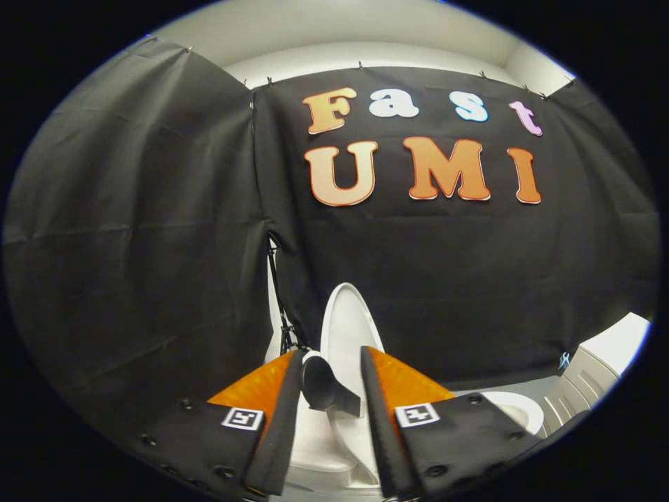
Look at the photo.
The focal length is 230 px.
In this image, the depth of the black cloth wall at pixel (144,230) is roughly 55 cm.
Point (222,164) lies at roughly 93 cm from the camera.
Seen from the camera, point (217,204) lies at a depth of 90 cm.
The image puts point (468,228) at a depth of 93 cm.
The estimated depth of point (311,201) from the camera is 116 cm.
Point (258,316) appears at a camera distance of 111 cm.
